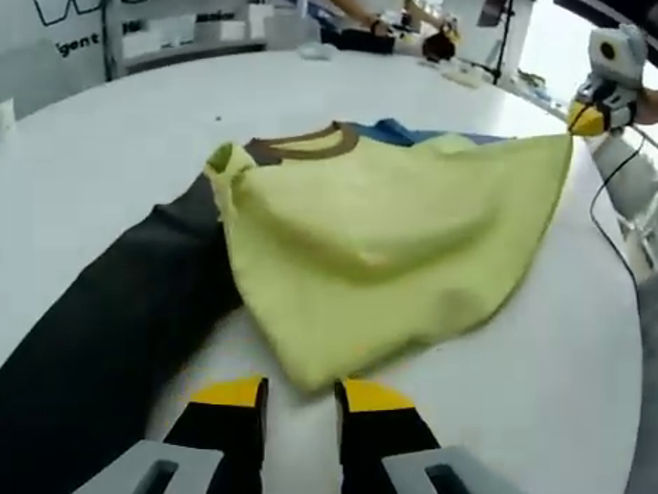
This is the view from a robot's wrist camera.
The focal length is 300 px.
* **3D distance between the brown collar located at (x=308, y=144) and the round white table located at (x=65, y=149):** 34.7 centimeters
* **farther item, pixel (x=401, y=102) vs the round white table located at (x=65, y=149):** pixel (x=401, y=102)
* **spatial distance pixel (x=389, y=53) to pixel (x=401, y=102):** 121.0 centimeters
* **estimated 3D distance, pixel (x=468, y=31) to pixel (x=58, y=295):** 508.1 centimeters
